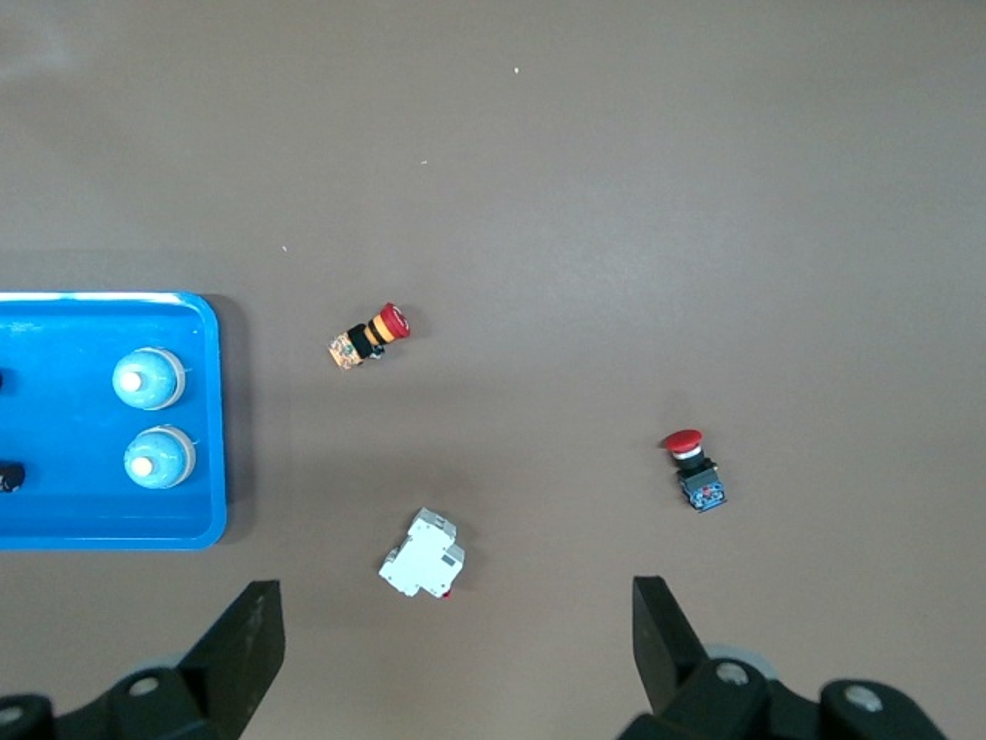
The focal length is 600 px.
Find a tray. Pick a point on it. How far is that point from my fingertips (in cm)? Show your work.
Where the fingertips would meet: pixel (457, 589), depth ≈ 16.4 cm
Tray: pixel (67, 424), depth ≈ 62.5 cm
Forward = object depth − fingertip depth = 62.5 − 16.4 = 46.1 cm
Right of the fingertips ≈ -44.3 cm
Down from the fingertips ≈ -0.4 cm
Straight-line distance = √(forward² + right² + down²) = √(46.1² + (-44.3)² + (-0.4)²) = 63.9 cm
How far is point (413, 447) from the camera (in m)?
0.628
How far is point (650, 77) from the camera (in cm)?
58.9
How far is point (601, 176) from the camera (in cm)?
59.9
